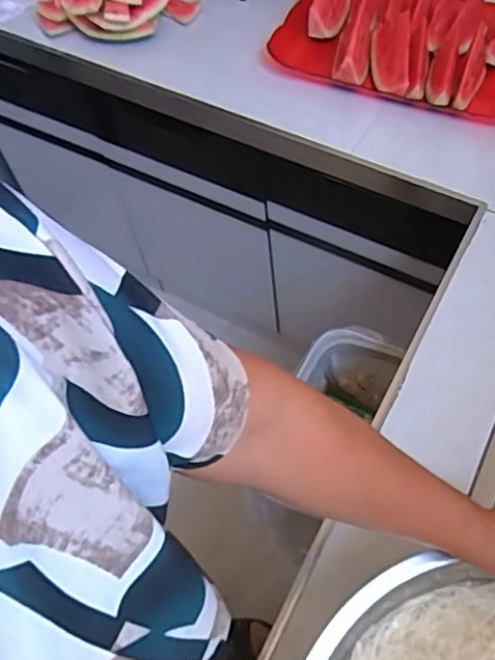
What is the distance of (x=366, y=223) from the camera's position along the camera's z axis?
3.283 ft

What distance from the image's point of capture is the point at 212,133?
3.277 ft

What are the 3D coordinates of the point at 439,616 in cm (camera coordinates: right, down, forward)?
(16.0, 23.5, 50.5)

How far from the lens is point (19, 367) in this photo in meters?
0.215

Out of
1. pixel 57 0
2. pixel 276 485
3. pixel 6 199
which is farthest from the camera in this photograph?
pixel 57 0

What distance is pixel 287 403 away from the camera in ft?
1.272

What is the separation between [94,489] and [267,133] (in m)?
0.770

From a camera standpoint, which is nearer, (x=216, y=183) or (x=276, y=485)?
(x=276, y=485)

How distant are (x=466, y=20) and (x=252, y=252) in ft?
1.896

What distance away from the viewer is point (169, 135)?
1087 mm

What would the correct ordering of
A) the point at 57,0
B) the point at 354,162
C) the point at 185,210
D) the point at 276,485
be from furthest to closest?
the point at 185,210 → the point at 57,0 → the point at 354,162 → the point at 276,485

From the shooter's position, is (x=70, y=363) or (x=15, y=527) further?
(x=70, y=363)

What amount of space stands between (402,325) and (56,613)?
0.963m

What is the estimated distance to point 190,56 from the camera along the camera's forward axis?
104.8 cm

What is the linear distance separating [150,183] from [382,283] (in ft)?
1.705

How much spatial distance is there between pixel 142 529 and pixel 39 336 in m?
0.099

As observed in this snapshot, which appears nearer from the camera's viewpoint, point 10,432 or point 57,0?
point 10,432

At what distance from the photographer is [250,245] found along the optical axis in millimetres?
1232

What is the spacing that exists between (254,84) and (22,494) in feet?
2.988

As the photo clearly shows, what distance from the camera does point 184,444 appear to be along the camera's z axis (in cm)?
33.3

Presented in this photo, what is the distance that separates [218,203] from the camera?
3.953 ft

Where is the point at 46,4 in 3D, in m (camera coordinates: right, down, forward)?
(-0.337, -0.556, 1.044)

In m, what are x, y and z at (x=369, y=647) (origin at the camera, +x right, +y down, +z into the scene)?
(0.101, 0.253, 0.499)
